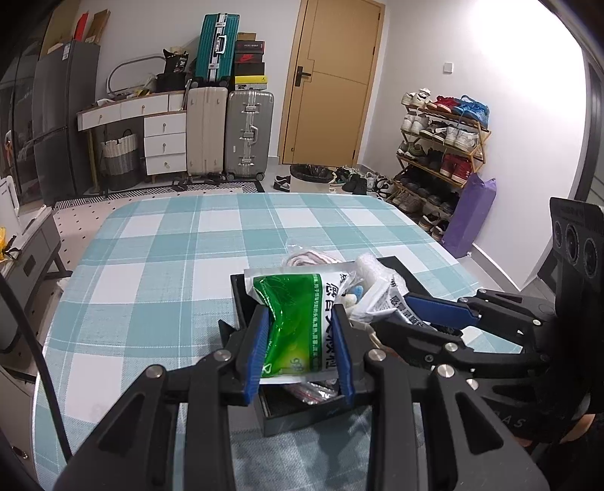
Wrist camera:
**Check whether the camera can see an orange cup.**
Nope.

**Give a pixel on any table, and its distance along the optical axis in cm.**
(151, 264), 27 centimetres

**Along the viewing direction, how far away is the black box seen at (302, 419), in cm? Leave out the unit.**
12

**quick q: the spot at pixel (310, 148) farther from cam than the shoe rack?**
Yep.

